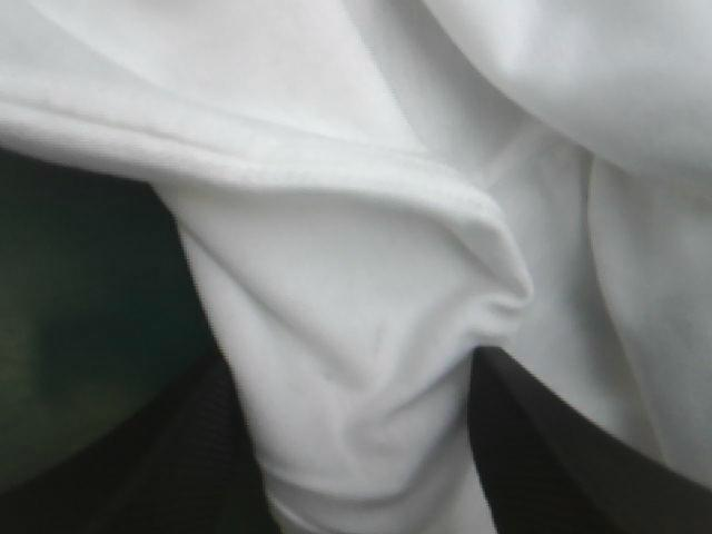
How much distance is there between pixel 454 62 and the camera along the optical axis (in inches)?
4.37

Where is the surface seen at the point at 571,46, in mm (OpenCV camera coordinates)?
(42, -37, 106)

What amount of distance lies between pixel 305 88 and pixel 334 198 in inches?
0.82

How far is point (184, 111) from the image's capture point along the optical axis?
3.61 inches

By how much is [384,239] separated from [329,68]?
3.4 cm

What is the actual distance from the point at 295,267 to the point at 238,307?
1.3 centimetres

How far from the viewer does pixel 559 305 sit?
127 millimetres

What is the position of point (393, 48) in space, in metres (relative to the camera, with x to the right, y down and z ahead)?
(0.008, -0.038, 0.108)

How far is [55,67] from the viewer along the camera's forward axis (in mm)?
89

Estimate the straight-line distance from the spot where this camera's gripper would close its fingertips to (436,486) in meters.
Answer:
0.028

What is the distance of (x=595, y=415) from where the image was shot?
13.2 centimetres

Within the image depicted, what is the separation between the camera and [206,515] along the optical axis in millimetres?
100

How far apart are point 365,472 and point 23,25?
0.330 ft

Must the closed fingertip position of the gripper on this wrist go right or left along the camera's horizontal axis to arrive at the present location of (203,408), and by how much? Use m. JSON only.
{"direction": "left", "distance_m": 0.027}

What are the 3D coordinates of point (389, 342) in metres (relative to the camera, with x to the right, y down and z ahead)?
(0.008, 0.020, 0.109)

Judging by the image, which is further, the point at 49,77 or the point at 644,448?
the point at 644,448

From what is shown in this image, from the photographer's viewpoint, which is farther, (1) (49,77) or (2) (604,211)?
(2) (604,211)

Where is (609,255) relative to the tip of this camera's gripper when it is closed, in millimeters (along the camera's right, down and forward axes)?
(56, -28, 4)

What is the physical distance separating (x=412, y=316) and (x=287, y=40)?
0.058m

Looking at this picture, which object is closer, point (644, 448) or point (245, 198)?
point (245, 198)

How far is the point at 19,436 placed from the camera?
10.7cm

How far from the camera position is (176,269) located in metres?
0.108

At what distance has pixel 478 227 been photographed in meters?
0.107

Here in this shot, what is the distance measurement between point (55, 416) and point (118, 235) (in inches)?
1.49
